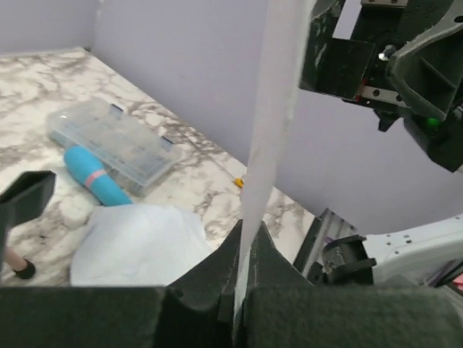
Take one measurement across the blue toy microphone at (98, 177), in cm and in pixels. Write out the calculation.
True size: about 3.6 cm
Edges: (88, 188), (105, 171)
Apparent size = sqrt((105 - 88)^2 + (188 - 171)^2) = 24 px
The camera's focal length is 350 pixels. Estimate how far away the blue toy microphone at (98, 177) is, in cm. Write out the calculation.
Distance from the camera = focal length * true size / apparent size = 350 * 3.6 / 24 = 52.5 cm
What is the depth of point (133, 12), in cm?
84.2
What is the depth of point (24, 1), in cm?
69.1
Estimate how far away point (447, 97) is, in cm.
24.6
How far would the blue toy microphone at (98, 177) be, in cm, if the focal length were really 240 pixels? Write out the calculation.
Distance from the camera = focal length * true size / apparent size = 240 * 3.6 / 24 = 36.0 cm
